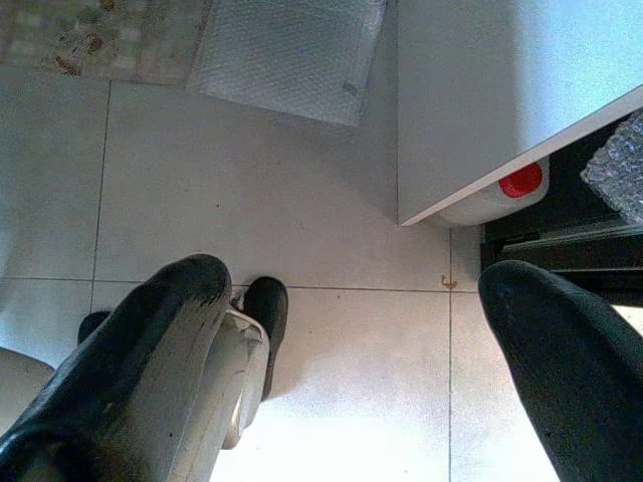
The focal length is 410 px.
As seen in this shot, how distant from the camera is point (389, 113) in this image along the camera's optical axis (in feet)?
2.247

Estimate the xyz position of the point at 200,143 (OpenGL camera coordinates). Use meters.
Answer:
(-0.200, 0.156, -0.659)

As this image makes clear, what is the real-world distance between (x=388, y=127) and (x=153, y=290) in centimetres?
65.6

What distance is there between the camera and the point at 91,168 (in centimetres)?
64.4

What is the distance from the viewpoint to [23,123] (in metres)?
0.644

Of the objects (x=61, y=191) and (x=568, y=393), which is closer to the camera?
(x=568, y=393)

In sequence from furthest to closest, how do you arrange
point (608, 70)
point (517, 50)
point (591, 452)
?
point (517, 50) > point (608, 70) > point (591, 452)

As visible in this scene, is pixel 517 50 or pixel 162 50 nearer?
pixel 517 50

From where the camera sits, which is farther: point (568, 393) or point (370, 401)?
point (370, 401)

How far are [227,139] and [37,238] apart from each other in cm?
33.7

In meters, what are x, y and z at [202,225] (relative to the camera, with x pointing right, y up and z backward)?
(-0.194, 0.021, -0.651)

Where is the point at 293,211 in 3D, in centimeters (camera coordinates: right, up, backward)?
(-4.7, 4.4, -66.5)

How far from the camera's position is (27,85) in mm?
649

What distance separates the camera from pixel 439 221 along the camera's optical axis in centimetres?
64.3

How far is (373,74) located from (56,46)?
20.72 inches

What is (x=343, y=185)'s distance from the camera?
26.55 inches

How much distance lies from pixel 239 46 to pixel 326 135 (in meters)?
0.207

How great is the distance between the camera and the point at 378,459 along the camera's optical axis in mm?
658

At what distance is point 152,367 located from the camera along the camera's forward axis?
63mm

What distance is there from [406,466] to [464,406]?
13.8 centimetres

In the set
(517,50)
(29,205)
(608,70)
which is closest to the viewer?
(608,70)

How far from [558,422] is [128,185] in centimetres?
68.5

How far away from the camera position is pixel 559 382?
73 millimetres
